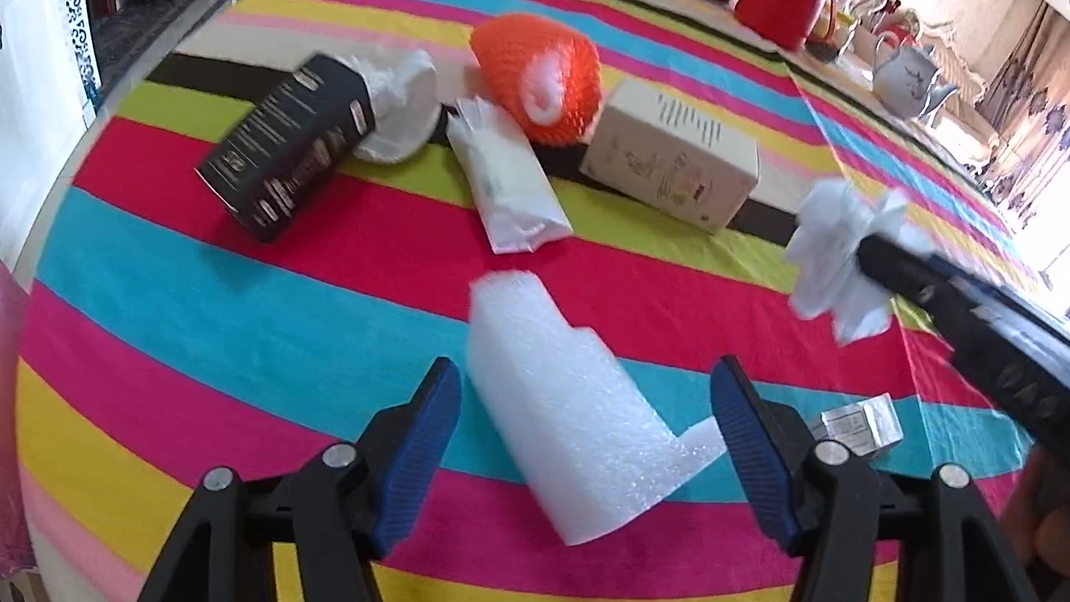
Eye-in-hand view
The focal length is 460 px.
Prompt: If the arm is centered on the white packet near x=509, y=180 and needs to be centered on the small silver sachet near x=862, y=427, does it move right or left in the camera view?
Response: right

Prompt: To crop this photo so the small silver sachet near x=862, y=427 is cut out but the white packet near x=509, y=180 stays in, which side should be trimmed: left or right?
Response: right

